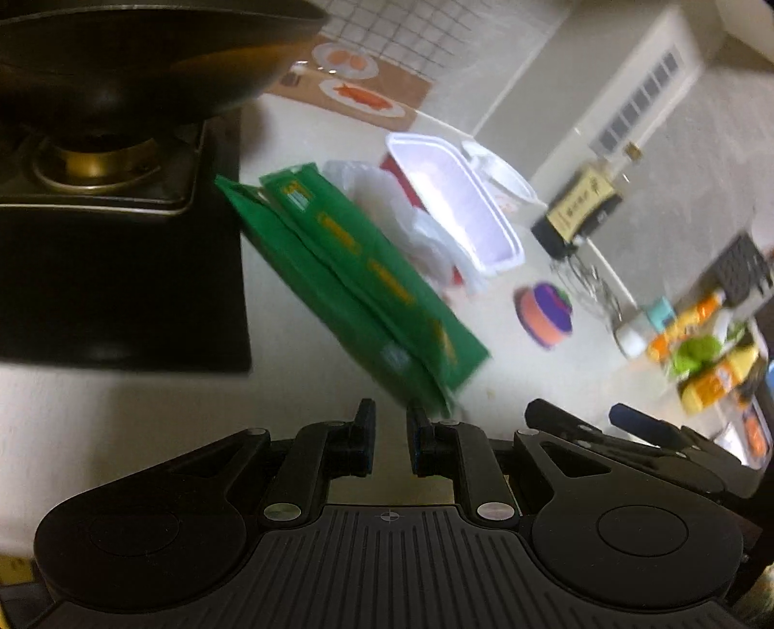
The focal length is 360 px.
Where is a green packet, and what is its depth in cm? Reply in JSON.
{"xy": [326, 249], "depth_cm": 27.4}
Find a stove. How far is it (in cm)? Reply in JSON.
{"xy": [122, 254], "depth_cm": 18.9}
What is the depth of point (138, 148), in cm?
22.2
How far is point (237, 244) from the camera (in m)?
0.25
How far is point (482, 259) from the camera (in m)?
0.40
